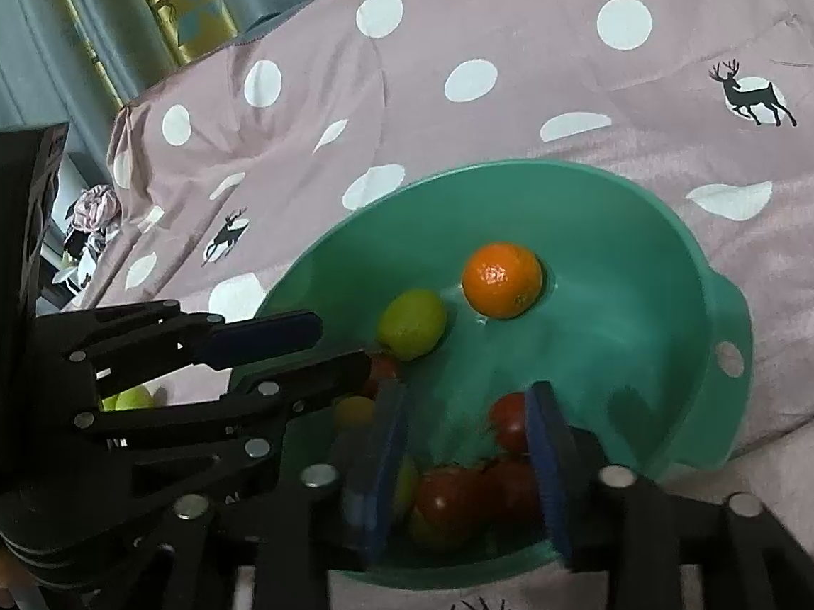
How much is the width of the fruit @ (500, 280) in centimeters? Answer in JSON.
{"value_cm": 4}
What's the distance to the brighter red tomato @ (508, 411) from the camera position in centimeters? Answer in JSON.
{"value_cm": 18}
